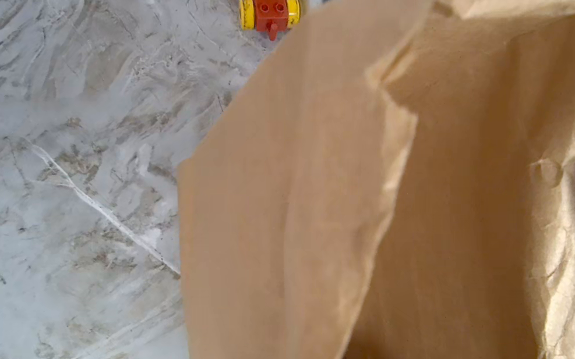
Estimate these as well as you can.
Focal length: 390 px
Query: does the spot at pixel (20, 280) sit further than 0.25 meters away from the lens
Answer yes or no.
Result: yes
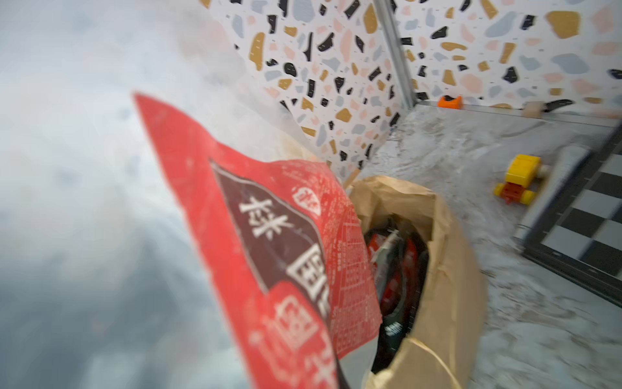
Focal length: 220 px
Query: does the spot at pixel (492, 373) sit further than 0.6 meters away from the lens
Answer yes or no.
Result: no
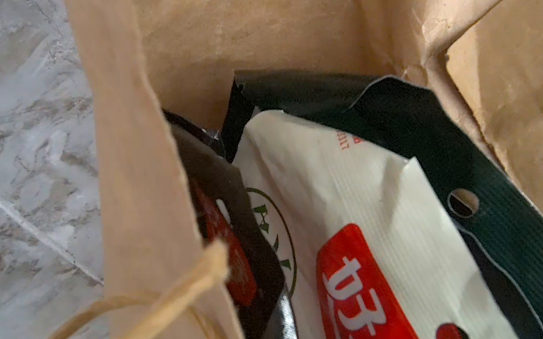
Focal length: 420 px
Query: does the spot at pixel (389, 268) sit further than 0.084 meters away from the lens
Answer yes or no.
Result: yes
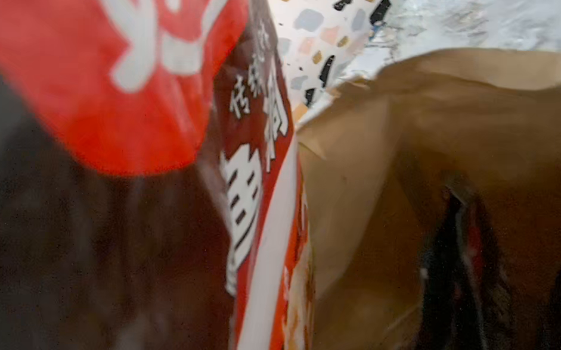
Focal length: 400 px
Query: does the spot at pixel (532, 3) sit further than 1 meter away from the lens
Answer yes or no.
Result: no
